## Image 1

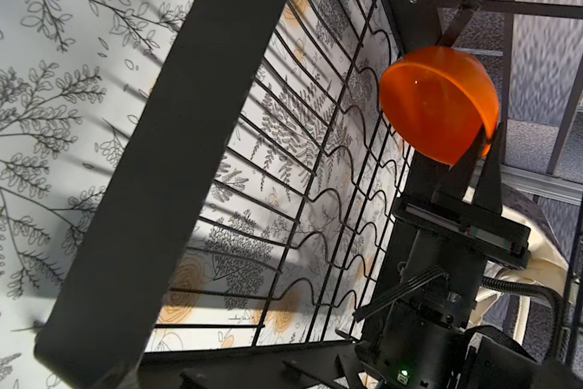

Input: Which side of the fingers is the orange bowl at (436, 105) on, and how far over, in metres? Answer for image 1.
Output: Approximately 0.093 meters right.
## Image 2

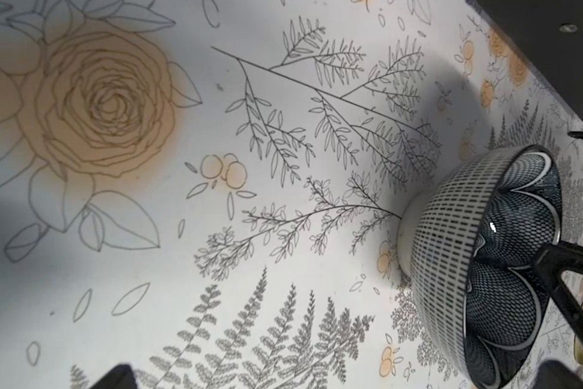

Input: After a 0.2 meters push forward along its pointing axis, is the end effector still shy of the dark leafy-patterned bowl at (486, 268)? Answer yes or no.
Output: no
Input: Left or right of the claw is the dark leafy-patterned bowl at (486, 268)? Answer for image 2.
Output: Looks like right.
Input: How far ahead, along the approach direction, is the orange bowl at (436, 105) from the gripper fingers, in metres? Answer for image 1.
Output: That'd be 0.277 meters.
